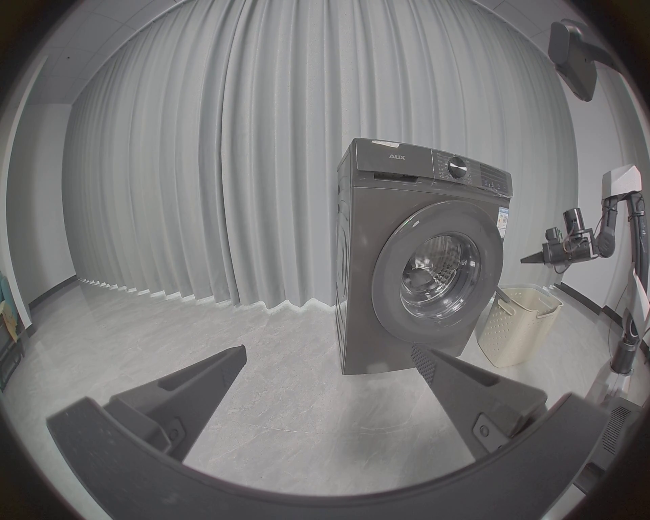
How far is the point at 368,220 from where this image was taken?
443 millimetres

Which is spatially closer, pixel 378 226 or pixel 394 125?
pixel 378 226

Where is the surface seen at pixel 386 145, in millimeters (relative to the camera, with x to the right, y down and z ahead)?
(156, -285, 378)

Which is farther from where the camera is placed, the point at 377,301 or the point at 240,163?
the point at 240,163

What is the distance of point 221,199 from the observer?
2.916 feet

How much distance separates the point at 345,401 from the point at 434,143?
1300mm

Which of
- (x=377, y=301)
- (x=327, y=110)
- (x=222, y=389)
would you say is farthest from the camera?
(x=327, y=110)

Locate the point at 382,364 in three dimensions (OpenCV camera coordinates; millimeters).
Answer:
(237, 425, 631)

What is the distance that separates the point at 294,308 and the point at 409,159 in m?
1.042

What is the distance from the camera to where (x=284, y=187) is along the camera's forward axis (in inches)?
35.46

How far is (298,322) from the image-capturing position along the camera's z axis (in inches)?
39.51

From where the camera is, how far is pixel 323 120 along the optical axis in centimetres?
76.8

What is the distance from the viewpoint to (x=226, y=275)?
1.023m

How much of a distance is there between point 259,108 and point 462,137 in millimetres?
1175

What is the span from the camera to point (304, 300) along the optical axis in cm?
115.6

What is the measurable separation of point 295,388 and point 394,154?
860mm

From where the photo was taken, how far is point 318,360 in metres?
0.749

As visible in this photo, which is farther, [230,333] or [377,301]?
[230,333]

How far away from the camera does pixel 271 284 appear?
1093 millimetres

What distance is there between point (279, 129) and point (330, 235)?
2.139 ft

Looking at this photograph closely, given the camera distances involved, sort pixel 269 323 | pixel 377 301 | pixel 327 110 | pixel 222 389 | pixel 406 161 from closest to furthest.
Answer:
pixel 222 389 → pixel 406 161 → pixel 377 301 → pixel 327 110 → pixel 269 323

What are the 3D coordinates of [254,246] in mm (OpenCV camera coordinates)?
(-417, -79, 1019)

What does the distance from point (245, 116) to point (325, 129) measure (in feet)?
1.535
